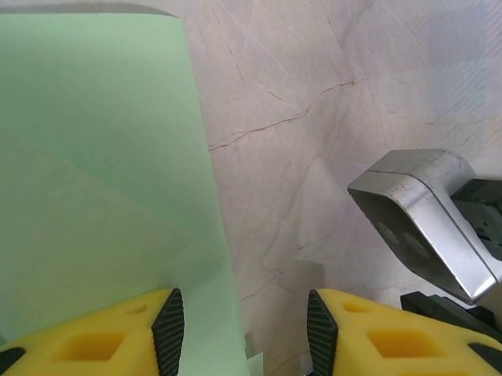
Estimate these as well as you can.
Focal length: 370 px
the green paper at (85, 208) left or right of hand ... Left.
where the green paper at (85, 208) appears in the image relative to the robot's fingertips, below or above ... Above.
